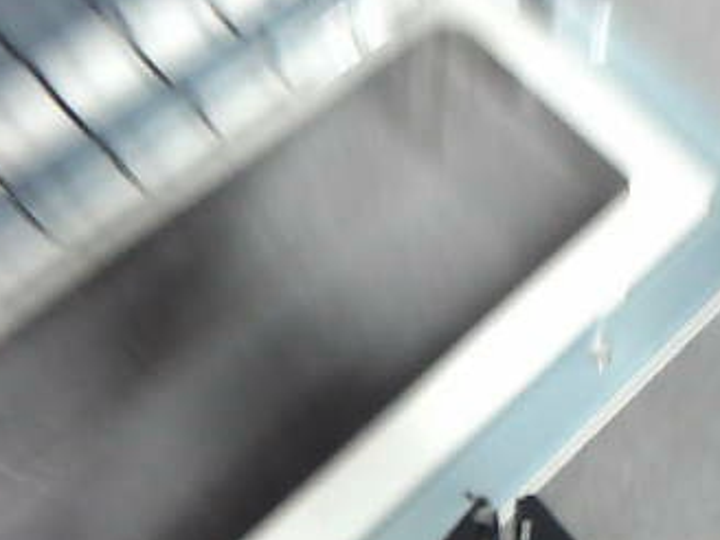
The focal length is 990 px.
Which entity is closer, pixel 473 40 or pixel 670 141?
pixel 670 141

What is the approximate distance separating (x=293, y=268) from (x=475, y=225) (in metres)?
0.062

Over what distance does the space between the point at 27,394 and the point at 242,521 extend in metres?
0.076

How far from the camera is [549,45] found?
325mm

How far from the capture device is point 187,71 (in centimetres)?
32.4

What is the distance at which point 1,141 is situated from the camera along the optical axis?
295 millimetres

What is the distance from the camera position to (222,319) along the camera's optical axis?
0.323 meters

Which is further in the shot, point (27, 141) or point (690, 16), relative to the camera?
point (690, 16)

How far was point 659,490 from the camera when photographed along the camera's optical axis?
29.7 centimetres

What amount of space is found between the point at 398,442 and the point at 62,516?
10.2 centimetres

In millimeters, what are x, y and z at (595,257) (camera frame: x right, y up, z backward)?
(69, 4, -285)

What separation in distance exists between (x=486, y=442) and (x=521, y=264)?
0.084 metres

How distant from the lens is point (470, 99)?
35.5 centimetres

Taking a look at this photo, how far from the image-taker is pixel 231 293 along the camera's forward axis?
32.6cm

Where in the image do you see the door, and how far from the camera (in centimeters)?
(668, 231), 28.6 centimeters

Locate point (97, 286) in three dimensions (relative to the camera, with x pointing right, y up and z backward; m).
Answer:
(-0.081, -0.005, -0.329)

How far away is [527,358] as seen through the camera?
0.273 metres

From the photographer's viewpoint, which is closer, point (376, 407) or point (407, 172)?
point (376, 407)
